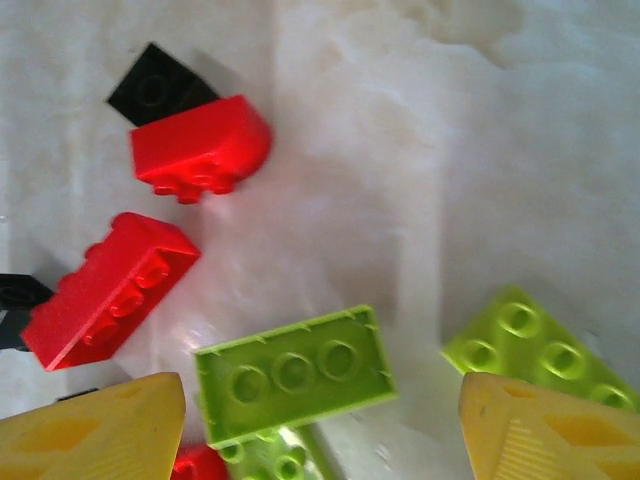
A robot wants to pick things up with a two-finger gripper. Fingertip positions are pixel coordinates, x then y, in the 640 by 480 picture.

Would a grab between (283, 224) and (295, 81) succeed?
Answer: No

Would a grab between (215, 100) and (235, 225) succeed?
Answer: Yes

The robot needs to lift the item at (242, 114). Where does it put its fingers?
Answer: [[131, 178], [312, 123]]

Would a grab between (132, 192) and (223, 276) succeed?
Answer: No

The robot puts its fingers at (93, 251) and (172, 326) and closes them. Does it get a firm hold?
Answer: Yes

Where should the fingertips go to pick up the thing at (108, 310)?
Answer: [[102, 235], [191, 312]]

